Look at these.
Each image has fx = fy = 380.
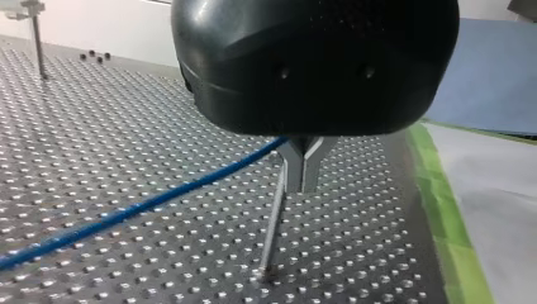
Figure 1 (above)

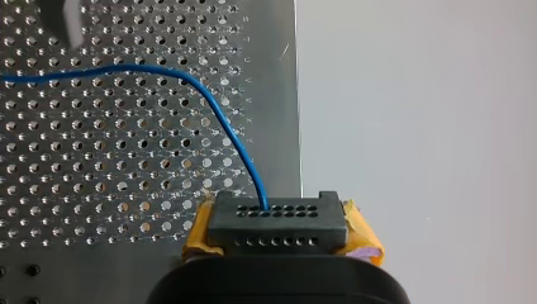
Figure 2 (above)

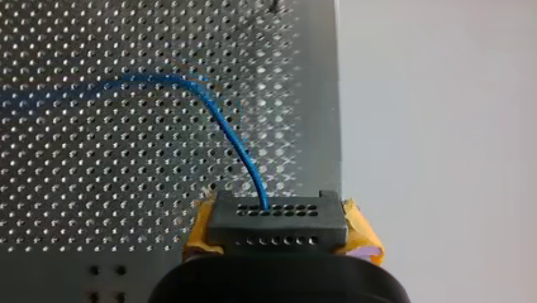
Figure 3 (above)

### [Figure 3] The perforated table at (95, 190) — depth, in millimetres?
Maybe 443 millimetres.

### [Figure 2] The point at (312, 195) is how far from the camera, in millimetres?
It's about 390 millimetres away.

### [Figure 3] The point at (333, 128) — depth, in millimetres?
It's 449 millimetres away.

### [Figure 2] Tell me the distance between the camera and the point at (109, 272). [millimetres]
The point at (109, 272) sits about 362 millimetres away.

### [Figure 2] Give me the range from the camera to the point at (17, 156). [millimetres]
Depth: 358 millimetres.

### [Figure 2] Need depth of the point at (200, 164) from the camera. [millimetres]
About 371 millimetres from the camera.

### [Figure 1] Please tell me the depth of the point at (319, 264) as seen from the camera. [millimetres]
It's roughly 329 millimetres from the lens.

